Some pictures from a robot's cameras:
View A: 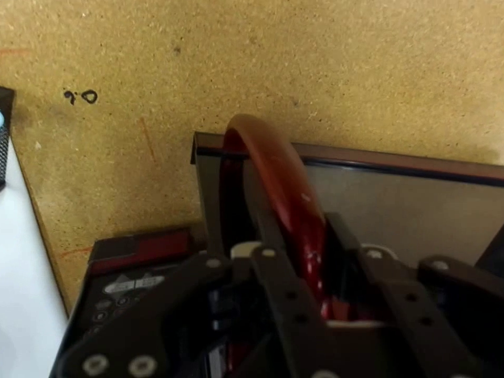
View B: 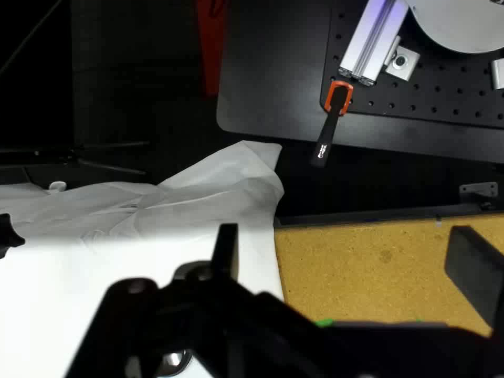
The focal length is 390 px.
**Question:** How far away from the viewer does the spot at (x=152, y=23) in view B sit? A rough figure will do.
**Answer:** About 145 cm.

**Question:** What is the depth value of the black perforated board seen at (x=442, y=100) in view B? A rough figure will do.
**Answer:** About 47 cm.

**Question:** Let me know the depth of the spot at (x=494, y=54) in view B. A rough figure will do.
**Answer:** About 45 cm.

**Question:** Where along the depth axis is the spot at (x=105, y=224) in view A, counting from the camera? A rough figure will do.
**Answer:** About 41 cm.

